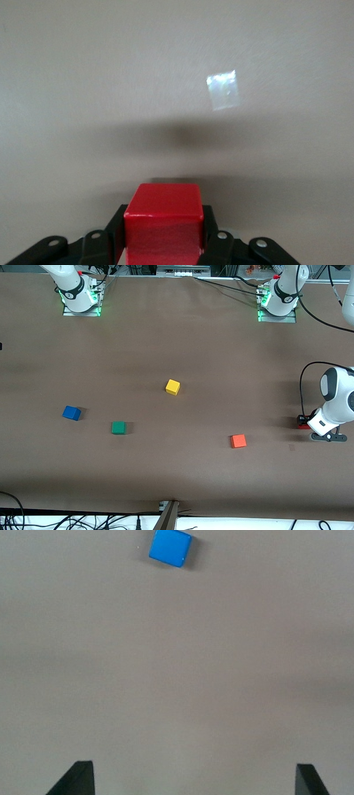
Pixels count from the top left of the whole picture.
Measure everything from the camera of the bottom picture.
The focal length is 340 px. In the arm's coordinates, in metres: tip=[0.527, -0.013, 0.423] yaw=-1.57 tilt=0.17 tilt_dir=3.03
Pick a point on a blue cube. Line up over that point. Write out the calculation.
Blue cube: pixel (170, 546)
Spot straight below the gripper: (216, 611)
Gap right in the picture ≈ -0.064 m
Gap up in the picture ≈ 0.105 m
Picture right, in the arm's axes = (cos(yaw), sin(yaw)) = (cos(-1.57), sin(-1.57)) = (0.001, -1.000)
Picture up, in the arm's axes = (-sin(yaw), cos(yaw)) = (1.000, 0.001)
Move = gap right * picture right + gap up * picture up = -0.064 * (0.001, -1.000) + 0.105 * (1.000, 0.001) = (0.105, 0.064) m
New position = tip + move = (0.527, -0.013) + (0.105, 0.064) = (0.632, 0.051) m
Length of the move = sqrt(0.105^2 + 0.064^2) = 0.123 m
Already lined up (within 0.02 m)? 0.123 >= 0.02, so no
